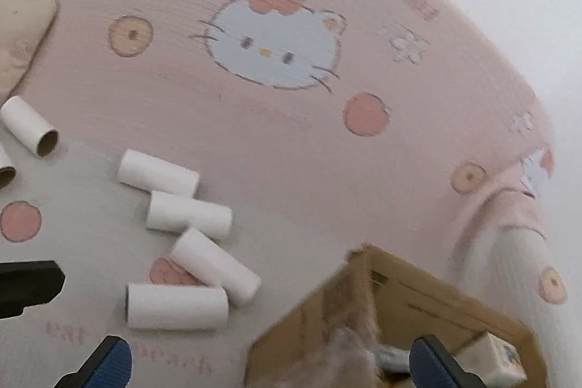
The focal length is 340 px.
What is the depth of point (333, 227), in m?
0.492
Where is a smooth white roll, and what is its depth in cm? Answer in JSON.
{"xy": [204, 258], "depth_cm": 36.7}
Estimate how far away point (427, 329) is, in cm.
29.1
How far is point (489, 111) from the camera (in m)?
0.420
